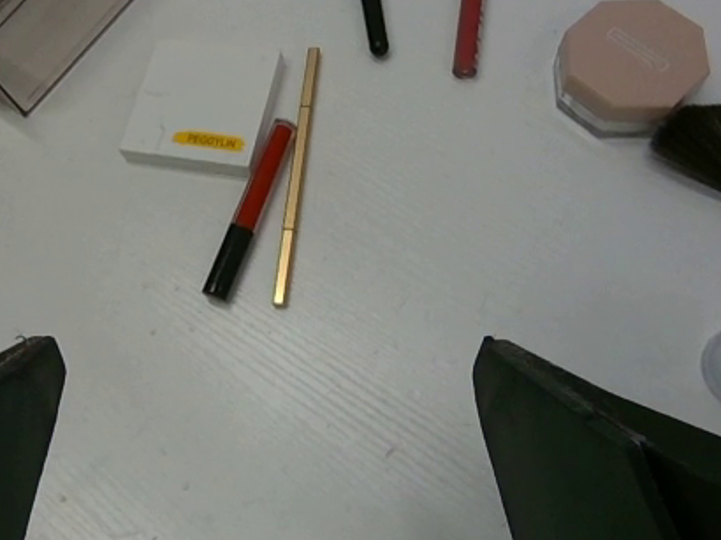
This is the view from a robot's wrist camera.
If the black cap at (229, 262) were exchanged with the pink compact, would the black cap at (229, 262) have to travel leftward in the camera's view?
Answer:
No
If a caption for this image read 'the black cap at (229, 262) is on the left, the pink compact is on the right', would the caption contain an error?
Answer:
No
If the gripper ignored the item closer to the image's bottom edge, which of the pink compact or the black cap at (229, 262) would it pick?
Answer:
The pink compact
